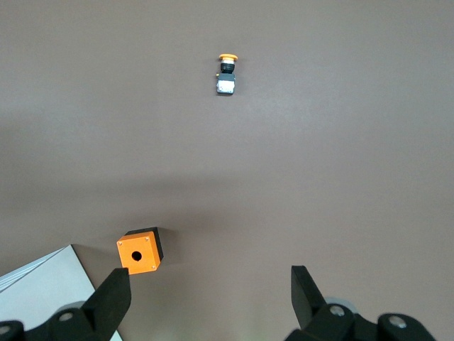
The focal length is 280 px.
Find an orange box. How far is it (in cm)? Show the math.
Position in the image: (139, 246)
Edge pixels: (119, 255), (161, 247)
Apparent size = √((161 - 119)² + (255 - 247)²) = 43 px
Real size ≈ 9.2 cm
Depth = focal length × real size / apparent size = 280 × 9.2 / 43 = 59.9 cm
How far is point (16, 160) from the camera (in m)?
0.621
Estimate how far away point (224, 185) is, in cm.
62.3
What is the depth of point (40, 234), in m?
0.645
